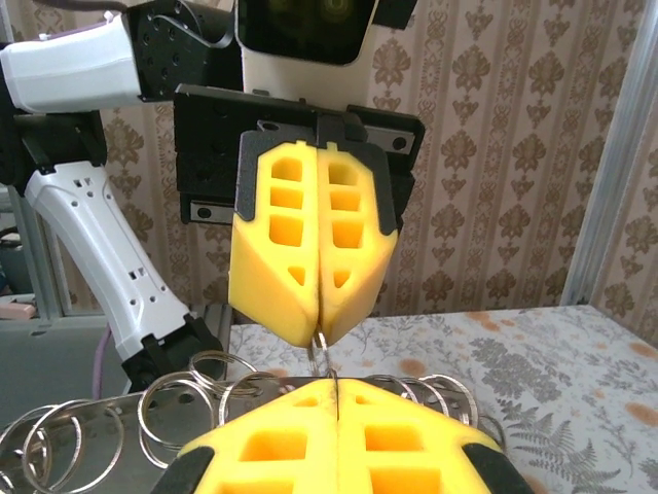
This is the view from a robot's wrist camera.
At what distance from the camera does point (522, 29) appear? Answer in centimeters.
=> Its depth is about 66 cm.
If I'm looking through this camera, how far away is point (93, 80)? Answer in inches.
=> Point (93, 80) sits about 12 in away.
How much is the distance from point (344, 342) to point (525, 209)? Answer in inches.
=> Close to 18 in.
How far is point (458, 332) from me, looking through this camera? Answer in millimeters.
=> Roughly 693 mm.
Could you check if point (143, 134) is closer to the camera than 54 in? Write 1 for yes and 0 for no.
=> 1
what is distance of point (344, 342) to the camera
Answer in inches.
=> It's roughly 26 in from the lens.
